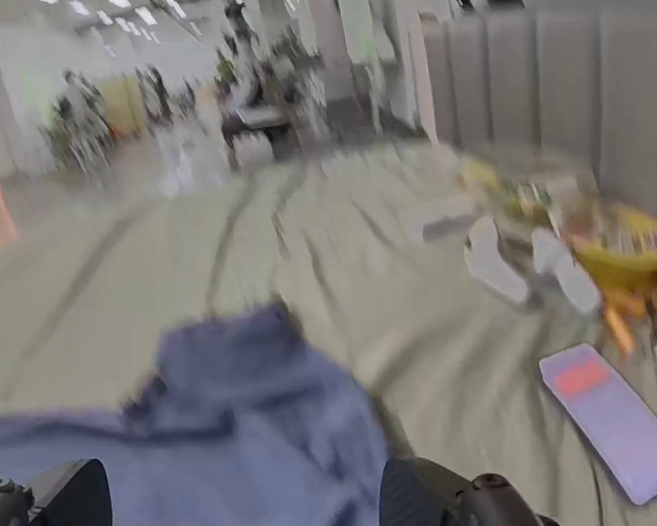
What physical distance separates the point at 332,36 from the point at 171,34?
299.5cm

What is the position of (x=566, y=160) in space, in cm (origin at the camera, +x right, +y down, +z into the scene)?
(43.9, -18.6, 65.9)

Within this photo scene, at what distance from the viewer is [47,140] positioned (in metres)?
5.715

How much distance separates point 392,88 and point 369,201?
12.109 ft

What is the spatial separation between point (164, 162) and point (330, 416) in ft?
15.139

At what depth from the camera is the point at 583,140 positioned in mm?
601

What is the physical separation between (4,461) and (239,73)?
418.3 cm

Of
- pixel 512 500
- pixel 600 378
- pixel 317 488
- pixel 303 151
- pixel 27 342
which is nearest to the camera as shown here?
pixel 512 500

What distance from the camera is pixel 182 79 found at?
6408mm

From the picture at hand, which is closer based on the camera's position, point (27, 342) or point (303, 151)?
point (27, 342)

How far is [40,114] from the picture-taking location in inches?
219.27

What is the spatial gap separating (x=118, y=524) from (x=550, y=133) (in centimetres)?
85.2

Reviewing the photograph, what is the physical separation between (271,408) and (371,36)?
153.91 inches

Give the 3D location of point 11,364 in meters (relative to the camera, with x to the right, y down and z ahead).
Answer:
(-0.424, 0.136, 0.421)

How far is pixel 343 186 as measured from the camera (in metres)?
0.895

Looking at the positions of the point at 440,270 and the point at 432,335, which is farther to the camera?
the point at 440,270

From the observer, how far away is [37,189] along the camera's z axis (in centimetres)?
459.5

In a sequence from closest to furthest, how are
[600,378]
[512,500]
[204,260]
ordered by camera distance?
[512,500] → [600,378] → [204,260]

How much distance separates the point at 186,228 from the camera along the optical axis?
2.552 ft

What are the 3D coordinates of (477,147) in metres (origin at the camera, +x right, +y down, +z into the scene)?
(0.371, -0.280, 0.947)

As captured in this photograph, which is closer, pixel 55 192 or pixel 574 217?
pixel 574 217

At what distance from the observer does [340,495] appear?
0.847ft

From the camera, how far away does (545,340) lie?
397mm
